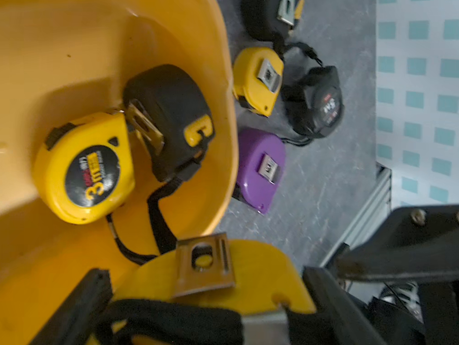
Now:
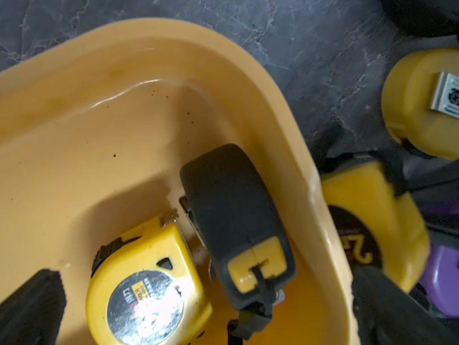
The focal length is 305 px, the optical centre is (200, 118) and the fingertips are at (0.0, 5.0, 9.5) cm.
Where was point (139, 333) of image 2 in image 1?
[86, 195]
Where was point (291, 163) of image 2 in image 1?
[220, 74]
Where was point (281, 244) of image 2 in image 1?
[210, 119]
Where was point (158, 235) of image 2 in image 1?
[111, 119]
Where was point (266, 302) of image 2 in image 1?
[201, 153]
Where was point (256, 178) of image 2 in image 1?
[194, 83]
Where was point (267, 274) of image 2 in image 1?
[206, 134]
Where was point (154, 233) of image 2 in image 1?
[106, 118]
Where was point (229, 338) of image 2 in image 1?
[149, 203]
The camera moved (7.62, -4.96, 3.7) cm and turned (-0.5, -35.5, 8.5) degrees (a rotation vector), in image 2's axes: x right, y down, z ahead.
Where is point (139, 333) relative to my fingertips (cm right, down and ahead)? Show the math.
Match in image 1: (86, 195)
Lens distortion: small
Without the rotation = (86, 195) rotated by (0.5, 35.5, -8.5) degrees = (293, 192)
Shift in x = 293 - 139 = 154 px
Pixels from centre = 293 - 200 = 93 px
Depth = (focal length × move right - pixels from centre × move ahead) / shift = (305 × 7.62 - 93 × 3.7) / 154 = (2324.1 - 344.1) / 154 = 1980 / 154 = 12.9 cm
Right of the camera ≈ -2.6 cm
Down from the camera ≈ 8.5 cm
Offset = (right, down, depth) - fingertips = (-2.6, 8.5, 12.9) - (0.0, 5.0, 9.5) = (-2.6, 3.5, 3.4) cm
Would the fingertips close on that exact spot? no
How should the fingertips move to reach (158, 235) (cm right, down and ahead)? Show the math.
Match in image 1: (111, 119)
Lens distortion: small
Without the rotation = (111, 119) rotated by (0.5, 35.5, -8.5) degrees = (307, 115)
Shift in x = 307 - 158 = 149 px
Pixels from centre = 307 - 200 = 107 px
Depth = (focal length × move right - pixels from centre × move ahead) / shift = (305 × 7.62 - 107 × 3.7) / 149 = (2324.1 - 395.9) / 149 = 1928.2 / 149 = 12.9 cm
Right of the camera ≈ -1.8 cm
Down from the camera ≈ 4.6 cm
Offset = (right, down, depth) - fingertips = (-1.8, 4.6, 12.9) - (0.0, 5.0, 9.5) = (-1.8, -0.4, 3.4) cm
Would the fingertips close on that exact spot? no
